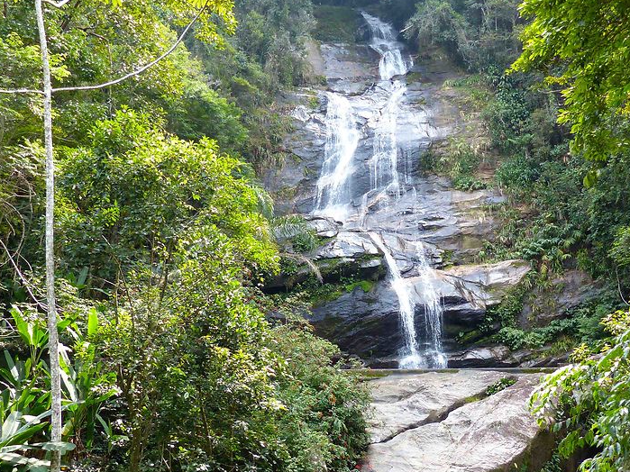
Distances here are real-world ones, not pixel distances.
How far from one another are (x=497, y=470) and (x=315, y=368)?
2821 mm

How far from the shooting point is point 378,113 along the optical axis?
21.4 m

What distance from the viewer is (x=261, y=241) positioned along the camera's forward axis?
28.0 ft

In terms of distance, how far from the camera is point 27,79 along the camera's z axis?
22.3ft

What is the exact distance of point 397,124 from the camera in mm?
20452

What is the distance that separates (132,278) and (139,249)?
280 mm

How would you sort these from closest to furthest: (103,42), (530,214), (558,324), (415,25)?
(103,42), (558,324), (530,214), (415,25)

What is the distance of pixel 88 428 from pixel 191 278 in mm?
1482

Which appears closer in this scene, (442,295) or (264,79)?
(442,295)

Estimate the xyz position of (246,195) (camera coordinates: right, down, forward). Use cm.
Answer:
(-79, -48, 633)

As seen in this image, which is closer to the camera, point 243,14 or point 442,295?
point 442,295

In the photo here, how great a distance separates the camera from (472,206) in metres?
16.7

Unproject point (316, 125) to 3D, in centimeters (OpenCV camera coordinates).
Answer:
(8, -423, 2087)

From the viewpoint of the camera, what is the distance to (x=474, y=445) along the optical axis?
7368 mm

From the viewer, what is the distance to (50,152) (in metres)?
3.56

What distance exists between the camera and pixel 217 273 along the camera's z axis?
4.78 m

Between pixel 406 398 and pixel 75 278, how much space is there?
6250 millimetres

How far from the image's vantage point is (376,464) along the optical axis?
25.2 feet

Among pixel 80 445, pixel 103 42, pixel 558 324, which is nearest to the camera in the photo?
pixel 80 445

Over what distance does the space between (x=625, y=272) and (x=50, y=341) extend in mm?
12842

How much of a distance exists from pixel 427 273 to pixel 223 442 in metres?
10.2

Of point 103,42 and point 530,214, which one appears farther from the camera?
point 530,214

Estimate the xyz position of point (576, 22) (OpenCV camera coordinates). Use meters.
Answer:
(1.62, -1.32, 3.35)
